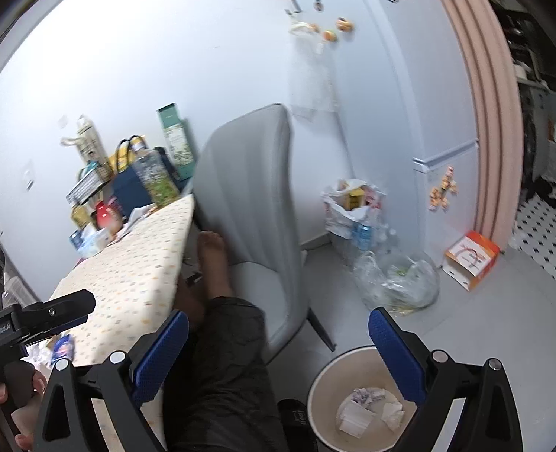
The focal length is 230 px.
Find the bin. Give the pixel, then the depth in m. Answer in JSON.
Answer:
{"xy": [333, 384], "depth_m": 0.423}

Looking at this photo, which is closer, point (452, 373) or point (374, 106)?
point (452, 373)

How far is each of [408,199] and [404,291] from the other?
365 millimetres

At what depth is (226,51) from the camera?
815 mm

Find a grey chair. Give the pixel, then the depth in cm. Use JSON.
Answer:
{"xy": [251, 197], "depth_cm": 64.7}

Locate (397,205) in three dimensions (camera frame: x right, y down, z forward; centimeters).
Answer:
(52.4, -10.0, 90.7)

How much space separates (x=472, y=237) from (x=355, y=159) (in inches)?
28.99

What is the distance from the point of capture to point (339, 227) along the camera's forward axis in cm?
103.9

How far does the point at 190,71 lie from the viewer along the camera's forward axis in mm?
824

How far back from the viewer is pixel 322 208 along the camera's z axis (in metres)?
1.275

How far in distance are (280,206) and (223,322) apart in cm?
28.5

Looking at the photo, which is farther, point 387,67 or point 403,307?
point 403,307

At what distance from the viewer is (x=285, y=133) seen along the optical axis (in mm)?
433

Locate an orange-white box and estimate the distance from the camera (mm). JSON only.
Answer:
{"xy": [470, 259], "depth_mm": 758}

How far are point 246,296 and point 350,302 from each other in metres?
0.571

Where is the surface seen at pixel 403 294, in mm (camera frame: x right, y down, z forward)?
(473, 248, 738)

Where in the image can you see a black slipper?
(299,425)

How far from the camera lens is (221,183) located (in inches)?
27.93

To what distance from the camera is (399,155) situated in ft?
2.460

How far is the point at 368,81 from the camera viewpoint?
674mm

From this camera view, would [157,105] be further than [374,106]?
Yes
